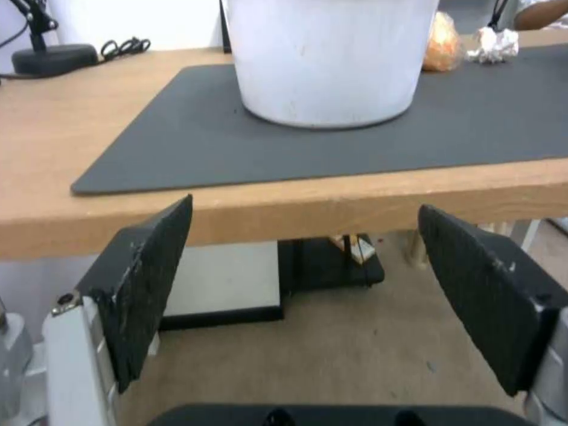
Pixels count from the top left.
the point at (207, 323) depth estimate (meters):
1.176
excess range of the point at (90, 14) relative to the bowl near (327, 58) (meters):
0.490
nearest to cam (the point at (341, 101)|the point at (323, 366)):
point at (341, 101)
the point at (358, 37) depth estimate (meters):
0.225
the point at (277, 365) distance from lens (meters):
1.040
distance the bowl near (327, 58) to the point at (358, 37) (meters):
0.026
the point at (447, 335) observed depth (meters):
1.092
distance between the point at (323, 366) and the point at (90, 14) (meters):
1.042
